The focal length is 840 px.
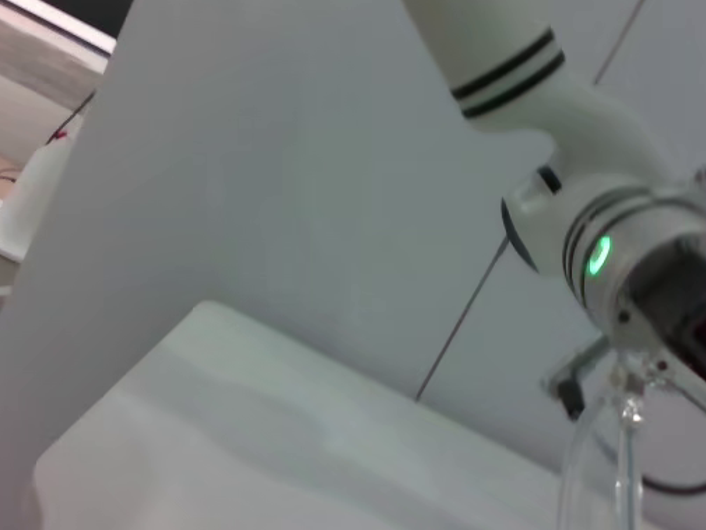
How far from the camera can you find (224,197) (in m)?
0.78

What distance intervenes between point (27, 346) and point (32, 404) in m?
0.06

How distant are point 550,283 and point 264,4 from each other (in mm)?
355

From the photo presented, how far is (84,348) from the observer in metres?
0.81

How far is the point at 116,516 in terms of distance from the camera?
1.264ft

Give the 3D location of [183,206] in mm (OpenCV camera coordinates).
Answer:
(-154, -53, 779)

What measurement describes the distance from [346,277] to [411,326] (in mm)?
78

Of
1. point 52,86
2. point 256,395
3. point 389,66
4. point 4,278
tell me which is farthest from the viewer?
point 52,86

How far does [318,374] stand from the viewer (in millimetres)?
733

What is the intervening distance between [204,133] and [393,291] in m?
0.22

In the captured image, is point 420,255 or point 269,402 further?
point 420,255

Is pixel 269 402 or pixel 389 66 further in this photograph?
pixel 389 66

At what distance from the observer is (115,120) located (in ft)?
2.51

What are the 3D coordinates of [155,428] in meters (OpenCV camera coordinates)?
(-0.112, 0.093, 0.484)

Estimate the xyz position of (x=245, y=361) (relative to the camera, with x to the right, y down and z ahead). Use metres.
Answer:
(-0.084, 0.076, 0.665)

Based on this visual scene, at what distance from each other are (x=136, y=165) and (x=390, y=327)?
0.28 m

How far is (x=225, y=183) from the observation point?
773 millimetres

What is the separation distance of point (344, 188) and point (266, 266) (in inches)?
4.08

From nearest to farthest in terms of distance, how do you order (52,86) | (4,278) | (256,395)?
(256,395), (4,278), (52,86)

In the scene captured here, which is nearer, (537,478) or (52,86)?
(537,478)

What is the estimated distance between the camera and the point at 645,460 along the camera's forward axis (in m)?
0.82

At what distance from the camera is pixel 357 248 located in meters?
0.78

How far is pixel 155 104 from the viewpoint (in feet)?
2.49
